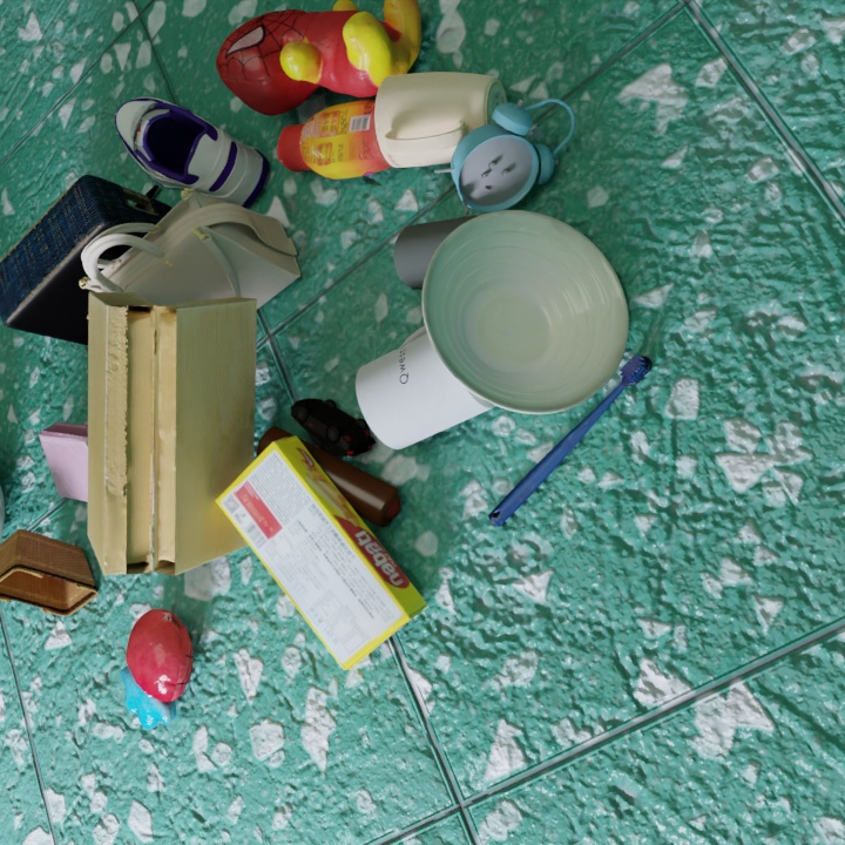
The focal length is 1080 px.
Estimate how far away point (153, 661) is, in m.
1.079
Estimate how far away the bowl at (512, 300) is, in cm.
89.7
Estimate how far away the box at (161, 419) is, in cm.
101.0
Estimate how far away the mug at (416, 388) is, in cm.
96.2
